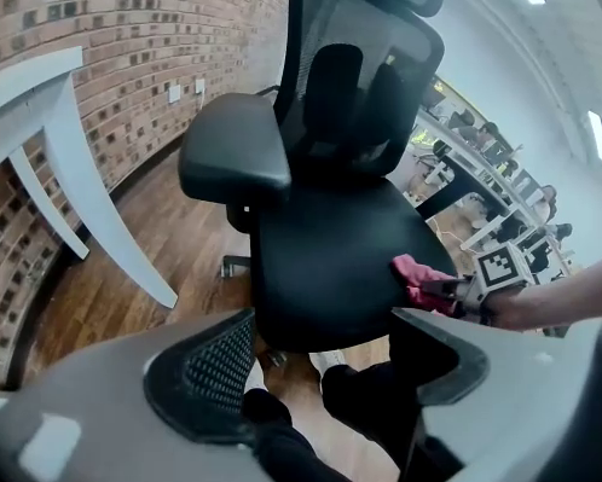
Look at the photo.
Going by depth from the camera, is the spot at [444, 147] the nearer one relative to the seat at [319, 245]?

no

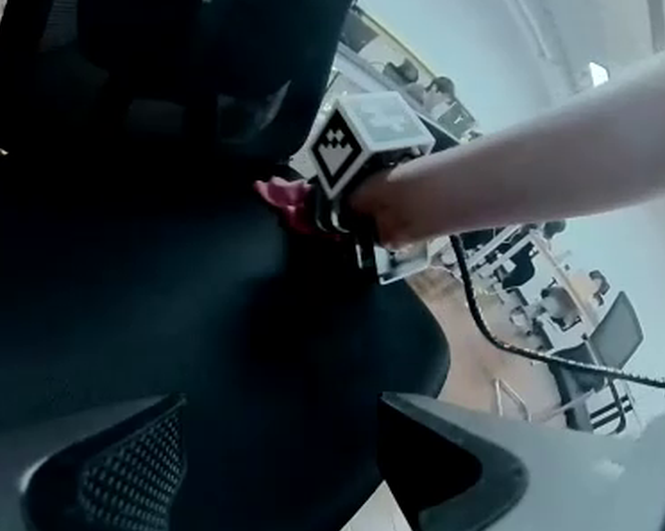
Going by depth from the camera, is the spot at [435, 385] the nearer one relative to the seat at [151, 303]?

no

